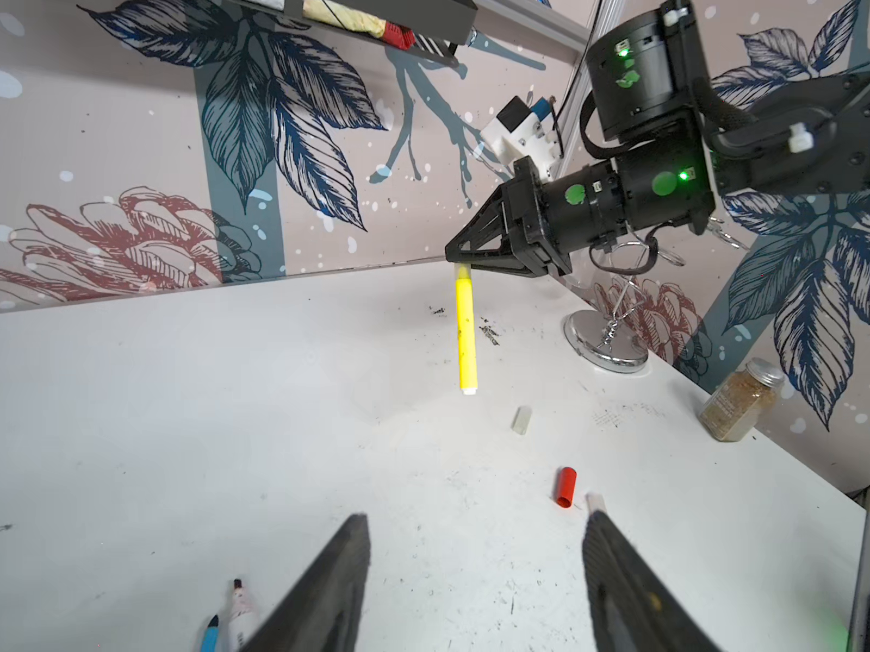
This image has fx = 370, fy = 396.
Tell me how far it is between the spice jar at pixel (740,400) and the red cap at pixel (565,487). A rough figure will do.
30 centimetres.
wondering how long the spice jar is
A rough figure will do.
12 centimetres.
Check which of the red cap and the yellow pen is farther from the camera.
The red cap.
